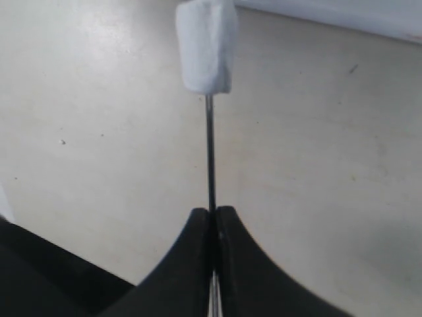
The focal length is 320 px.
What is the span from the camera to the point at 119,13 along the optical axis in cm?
19.9

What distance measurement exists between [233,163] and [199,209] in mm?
69

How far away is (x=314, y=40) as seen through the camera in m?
0.151

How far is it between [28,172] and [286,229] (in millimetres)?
211

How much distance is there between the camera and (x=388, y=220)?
149 mm

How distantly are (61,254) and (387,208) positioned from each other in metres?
0.238

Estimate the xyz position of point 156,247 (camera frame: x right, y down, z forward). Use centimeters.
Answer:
(-3.5, 6.8, 21.6)

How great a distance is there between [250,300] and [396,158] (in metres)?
0.111

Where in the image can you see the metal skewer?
[211, 153]

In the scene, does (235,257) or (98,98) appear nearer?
(235,257)

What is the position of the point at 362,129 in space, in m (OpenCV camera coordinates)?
(0.069, -0.007, 0.148)

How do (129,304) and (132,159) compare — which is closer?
(129,304)

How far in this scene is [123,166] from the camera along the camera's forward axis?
0.714 ft

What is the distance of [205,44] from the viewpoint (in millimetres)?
92

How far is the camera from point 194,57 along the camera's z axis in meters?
0.094

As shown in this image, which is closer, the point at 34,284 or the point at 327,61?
the point at 327,61

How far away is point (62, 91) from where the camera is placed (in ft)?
0.763

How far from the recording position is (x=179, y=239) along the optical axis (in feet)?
0.306
